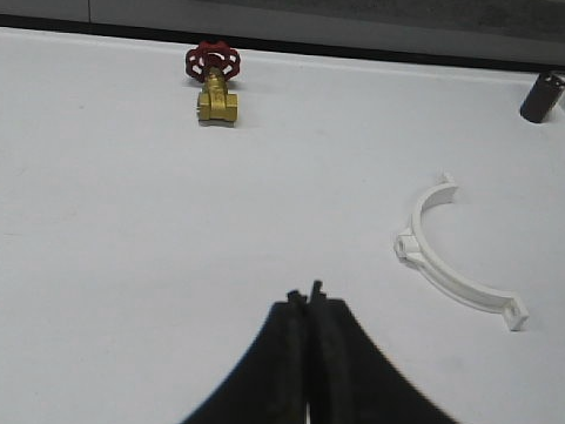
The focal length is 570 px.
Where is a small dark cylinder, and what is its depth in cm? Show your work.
Pixel: (547, 88)
Edge pixels: (530, 90), (554, 105)
Apparent size = √((554 − 530)² + (105 − 90)²) = 28 px
Real size ≈ 2.9 cm
Distance = focal length × real size / apparent size = 570 × 2.9 / 28 = 59.0 cm
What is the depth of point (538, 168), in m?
0.577
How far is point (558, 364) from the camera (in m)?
0.413
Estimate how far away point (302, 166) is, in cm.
50.9
